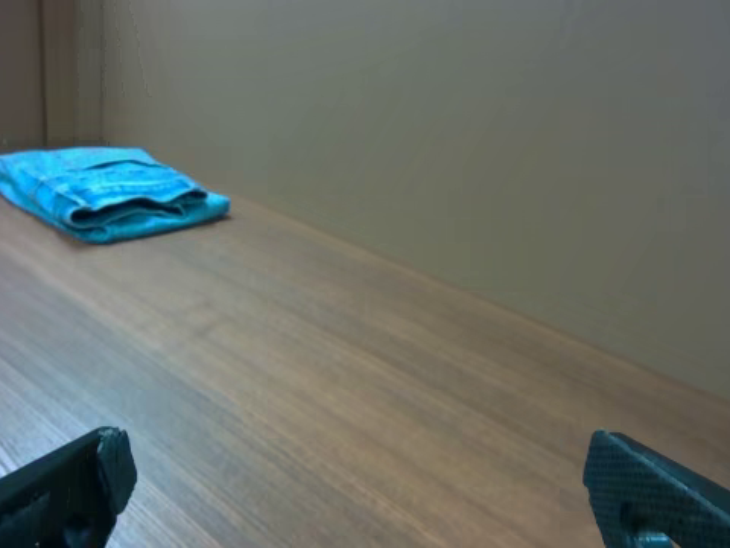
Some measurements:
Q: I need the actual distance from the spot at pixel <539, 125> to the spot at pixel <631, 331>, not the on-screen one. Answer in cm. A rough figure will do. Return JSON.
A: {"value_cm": 26}
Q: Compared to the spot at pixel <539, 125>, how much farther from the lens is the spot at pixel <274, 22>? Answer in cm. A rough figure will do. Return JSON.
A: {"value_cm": 14}
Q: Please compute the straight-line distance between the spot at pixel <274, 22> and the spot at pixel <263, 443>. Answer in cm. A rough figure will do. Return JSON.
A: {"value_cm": 60}
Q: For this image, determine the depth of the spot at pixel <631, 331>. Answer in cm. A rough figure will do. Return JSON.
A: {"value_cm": 57}
